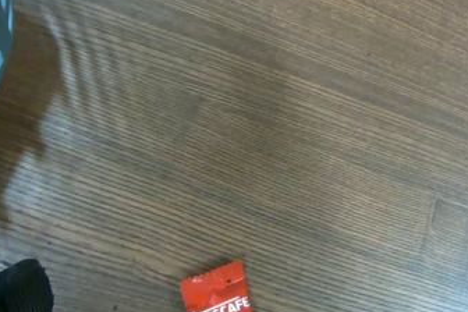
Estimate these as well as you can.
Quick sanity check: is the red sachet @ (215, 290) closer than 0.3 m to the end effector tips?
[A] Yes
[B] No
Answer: [A]
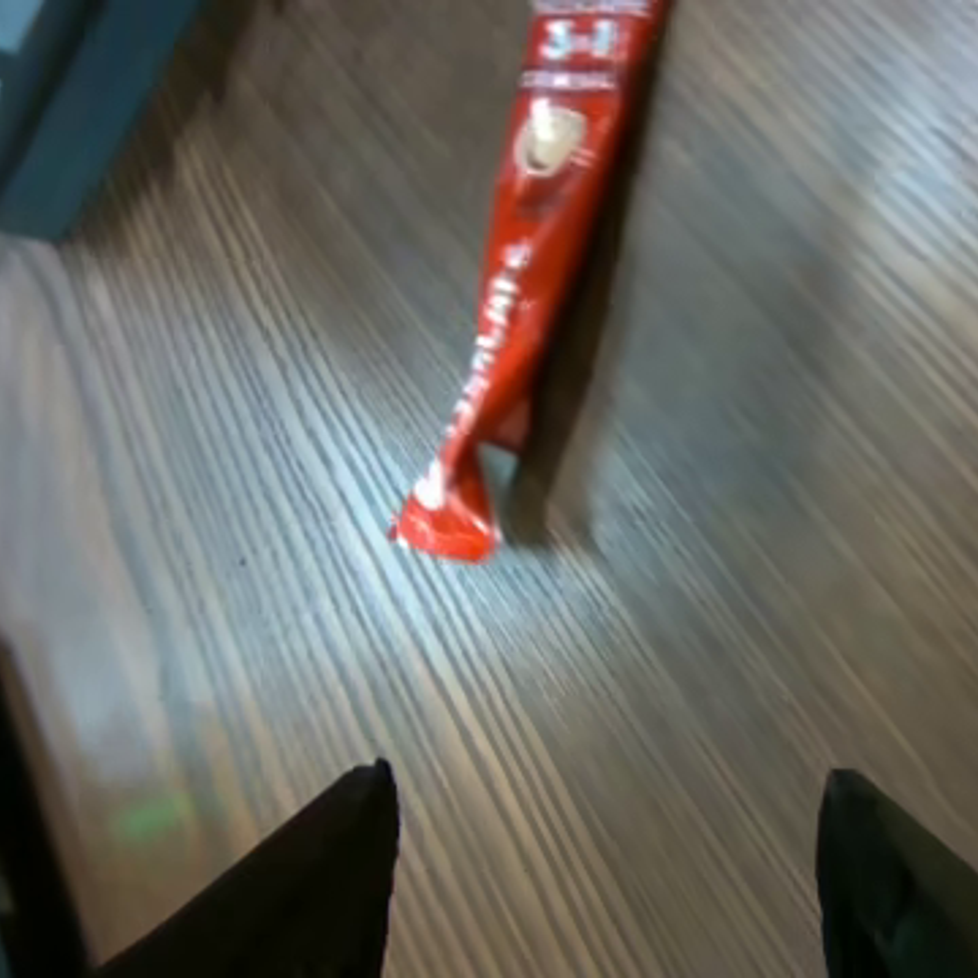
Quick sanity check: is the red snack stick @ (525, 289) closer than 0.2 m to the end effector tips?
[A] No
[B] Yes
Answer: [B]
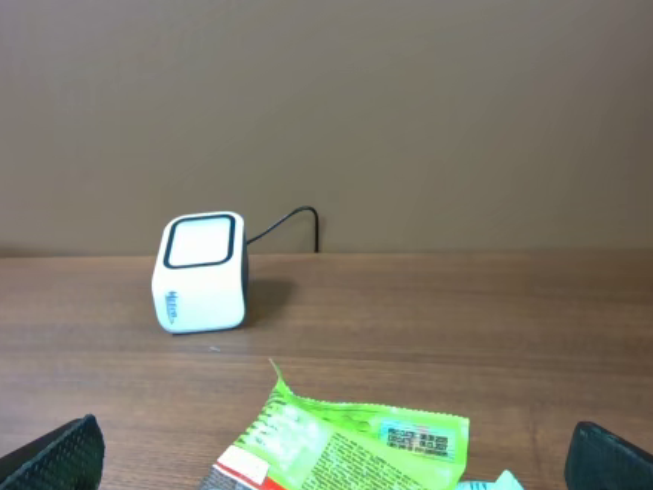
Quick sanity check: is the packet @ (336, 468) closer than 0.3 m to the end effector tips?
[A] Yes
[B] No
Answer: [A]
